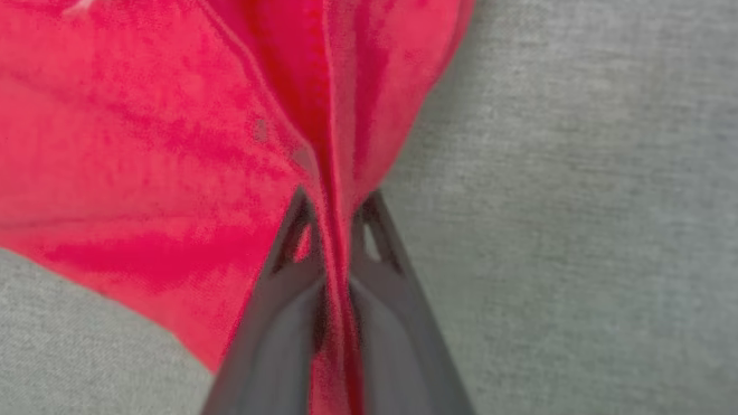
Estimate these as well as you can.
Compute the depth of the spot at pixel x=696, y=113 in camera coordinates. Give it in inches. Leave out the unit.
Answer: 5.3
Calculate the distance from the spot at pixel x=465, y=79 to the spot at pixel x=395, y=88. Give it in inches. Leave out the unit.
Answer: 0.7
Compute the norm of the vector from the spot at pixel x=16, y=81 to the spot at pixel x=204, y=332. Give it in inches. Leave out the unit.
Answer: 3.5
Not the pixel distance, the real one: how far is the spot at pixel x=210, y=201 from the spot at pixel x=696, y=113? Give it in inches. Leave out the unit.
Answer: 4.8
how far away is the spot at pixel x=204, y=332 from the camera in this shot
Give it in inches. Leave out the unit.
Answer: 5.8
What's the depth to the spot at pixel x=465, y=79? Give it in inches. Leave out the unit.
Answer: 5.5
